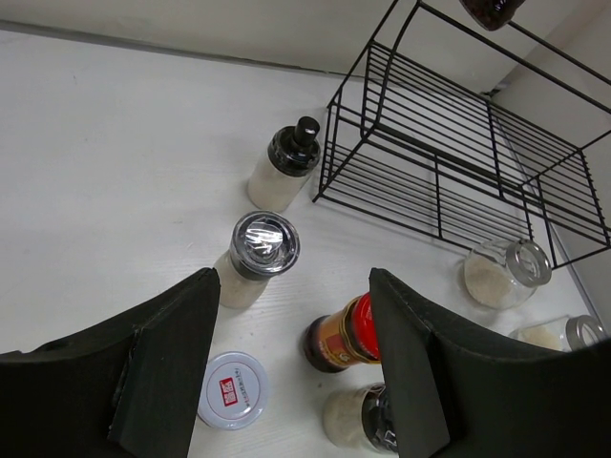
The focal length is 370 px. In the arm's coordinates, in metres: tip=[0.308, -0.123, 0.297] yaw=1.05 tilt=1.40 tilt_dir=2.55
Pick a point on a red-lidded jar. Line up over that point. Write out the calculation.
Red-lidded jar: at (340, 341)
Going straight down, the gripper lands at: (196, 374)
Error right in the picture ≈ 0.118 m
Error up in the picture ≈ 0.023 m
Picture right, in the arm's axes = (cos(yaw), sin(yaw)) = (cos(1.05), sin(1.05)) = (0.498, 0.867)
Picture up, in the arm's axes = (-sin(yaw), cos(yaw)) = (-0.867, 0.498)
Move = error right × picture right + error up × picture up = 0.118 × (0.498, 0.867) + 0.023 × (-0.867, 0.498) = (0.039, 0.114) m
New position = tip + move = (0.308, -0.123) + (0.039, 0.114) = (0.347, -0.009) m
Length of the move = √(0.039² + 0.114²) = 0.120 m
Lined up to begin with (within 0.02 m)? 0.120 ≥ 0.02, so no
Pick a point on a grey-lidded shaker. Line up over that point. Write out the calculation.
Grey-lidded shaker: at (263, 247)
Going straight down, the gripper lands at: (196, 374)
Error right in the picture ≈ 0.027 m
Error up in the picture ≈ 0.086 m
Picture right, in the arm's axes = (cos(yaw), sin(yaw)) = (cos(1.05), sin(1.05)) = (0.498, 0.867)
Picture up, in the arm's axes = (-sin(yaw), cos(yaw)) = (-0.867, 0.498)
Move = error right × picture right + error up × picture up = 0.027 × (0.498, 0.867) + 0.086 × (-0.867, 0.498) = (-0.061, 0.066) m
New position = tip + move = (0.308, -0.123) + (-0.061, 0.066) = (0.247, -0.057) m
Length of the move = √((-0.061)² + 0.066²) = 0.090 m
Lined up to begin with (within 0.02 m)? 0.090 ≥ 0.02, so no
